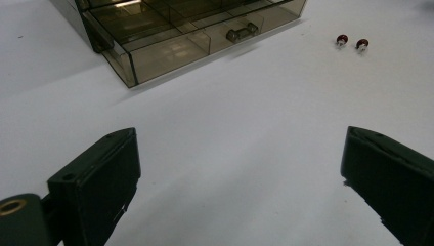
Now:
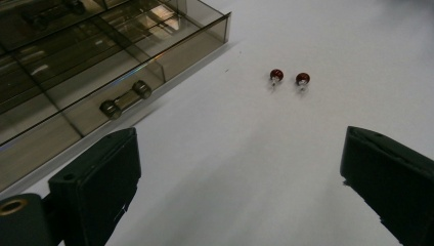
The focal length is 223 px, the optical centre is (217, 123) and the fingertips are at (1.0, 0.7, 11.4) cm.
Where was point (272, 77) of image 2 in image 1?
[339, 40]
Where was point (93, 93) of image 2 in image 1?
[220, 23]
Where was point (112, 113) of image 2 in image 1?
[234, 39]
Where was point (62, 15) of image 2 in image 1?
out of view
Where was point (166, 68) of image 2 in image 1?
[265, 20]
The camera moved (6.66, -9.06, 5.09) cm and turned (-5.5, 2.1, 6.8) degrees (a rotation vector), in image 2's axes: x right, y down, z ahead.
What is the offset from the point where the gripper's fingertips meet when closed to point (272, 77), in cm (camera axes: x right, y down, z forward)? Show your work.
In image 1: (339, 40)
Lens distortion: small
With the camera's turn undone = (339, 40) rotated by (5.5, -2.1, -6.8) degrees = (322, 3)
Shift in y = 3 - 77 = -74 px
Pixels from centre = 3 - 123 = -120 px
Depth = (focal length * move down - pixels from centre * move ahead) / shift = (223 * (-9.06) - (-120) * 5.09) / (-74) = (-2020.38 - (-610.8)) / (-74) = -1409.58 / (-74) = 19.0 cm
Right of the camera = (x - centre x) * depth / focal length = (272 - 217) * 19.0 / 223 = 4.7 cm
Down from the camera = (y - centre y) * depth / focal length = (77 - 123) * 19.0 / 223 = -3.9 cm
Offset = (right, down, depth) - fingertips = (4.7, -3.9, 19.0) - (1.0, 0.7, 11.4) = (3.7, -4.6, 7.6) cm
Is that point where the fingertips would close? no
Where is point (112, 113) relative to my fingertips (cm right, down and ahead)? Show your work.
In image 1: (234, 39)
Lens distortion: small
With the camera's turn undone = (234, 39) rotated by (5.5, -2.1, -6.8) degrees = (215, 13)
Shift in x = 215 - 112 = 103 px
Pixels from centre = 215 - 217 = -2 px
Depth = (focal length * move right - pixels from centre * move ahead) / shift = (223 * 6.66 - (-2) * 5.09) / 103 = (1485.18 - (-10.18)) / 103 = 1495.36 / 103 = 14.5 cm
Right of the camera = (x - centre x) * depth / focal length = (112 - 217) * 14.5 / 223 = -6.8 cm
Down from the camera = (y - centre y) * depth / focal length = (113 - 123) * 14.5 / 223 = -0.7 cm
Offset = (right, down, depth) - fingertips = (-6.8, -0.7, 14.5) - (1.0, 0.7, 11.4) = (-7.8, -1.4, 3.1) cm
Is that point where the fingertips would close? no
